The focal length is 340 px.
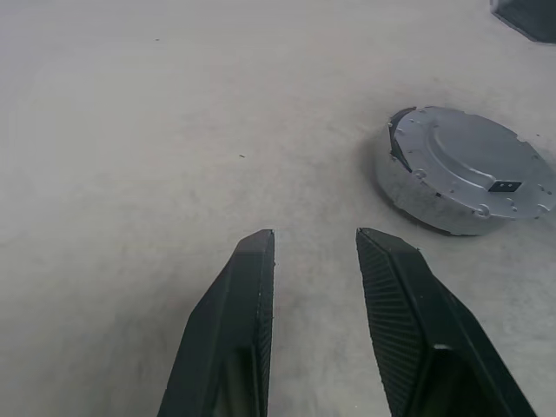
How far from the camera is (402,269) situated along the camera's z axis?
7.3 centimetres

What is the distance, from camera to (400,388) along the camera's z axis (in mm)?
70

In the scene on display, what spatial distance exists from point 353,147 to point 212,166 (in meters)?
0.092

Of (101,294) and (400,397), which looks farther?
(101,294)

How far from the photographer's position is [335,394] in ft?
0.408

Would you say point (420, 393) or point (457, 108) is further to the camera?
point (457, 108)

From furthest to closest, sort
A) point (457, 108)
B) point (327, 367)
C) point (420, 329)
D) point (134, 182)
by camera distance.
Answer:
point (457, 108), point (134, 182), point (327, 367), point (420, 329)

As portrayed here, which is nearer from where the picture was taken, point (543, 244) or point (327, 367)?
point (327, 367)

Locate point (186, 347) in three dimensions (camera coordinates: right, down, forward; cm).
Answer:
(-1.7, 2.5, 6.3)

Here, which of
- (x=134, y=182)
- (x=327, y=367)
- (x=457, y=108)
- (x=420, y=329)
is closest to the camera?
(x=420, y=329)

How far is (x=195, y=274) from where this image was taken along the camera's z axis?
0.153 metres

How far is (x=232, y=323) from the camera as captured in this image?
63 millimetres

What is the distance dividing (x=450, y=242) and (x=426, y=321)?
0.145 meters

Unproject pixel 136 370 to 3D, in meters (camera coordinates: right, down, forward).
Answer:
(-0.052, 0.058, 0.124)

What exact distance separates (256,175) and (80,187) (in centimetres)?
9.2

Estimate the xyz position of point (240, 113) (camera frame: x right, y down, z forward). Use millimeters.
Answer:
(-26, -66, 232)

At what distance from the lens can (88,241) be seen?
0.509 ft

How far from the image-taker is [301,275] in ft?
0.520

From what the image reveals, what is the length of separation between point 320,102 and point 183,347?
0.218 meters

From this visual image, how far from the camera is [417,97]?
27.5 centimetres

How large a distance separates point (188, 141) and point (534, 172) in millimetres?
199

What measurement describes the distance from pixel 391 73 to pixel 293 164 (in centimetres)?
15.8

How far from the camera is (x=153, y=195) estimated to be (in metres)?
0.177
